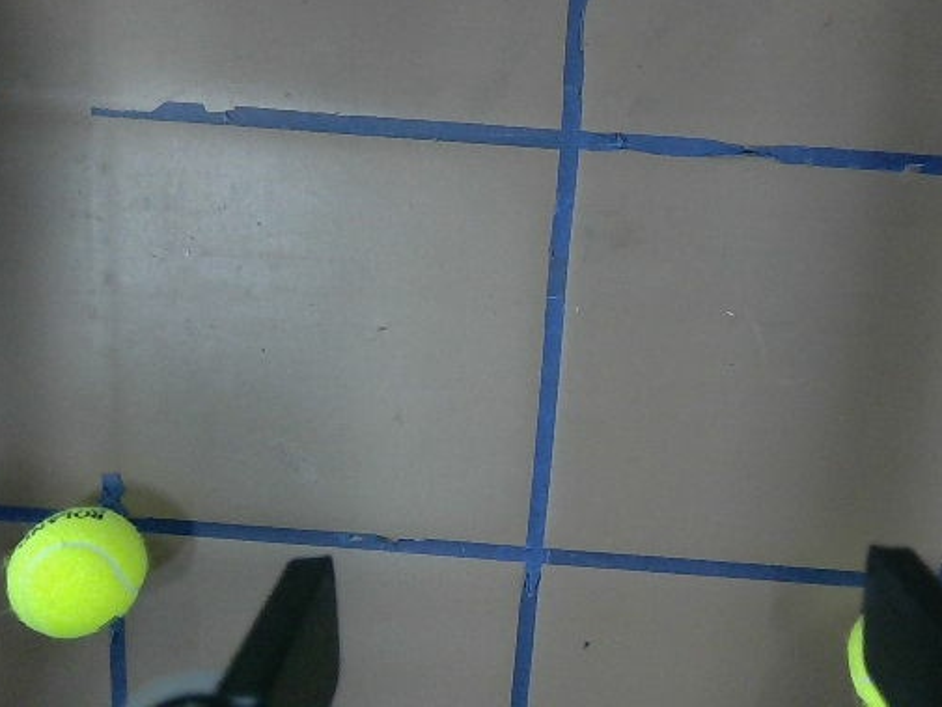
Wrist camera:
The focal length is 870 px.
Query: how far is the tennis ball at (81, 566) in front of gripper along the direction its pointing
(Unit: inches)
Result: 10.8 inches
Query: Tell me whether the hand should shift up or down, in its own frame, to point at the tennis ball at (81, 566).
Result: down
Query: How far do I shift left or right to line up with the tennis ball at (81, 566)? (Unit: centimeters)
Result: 24.5 centimeters left
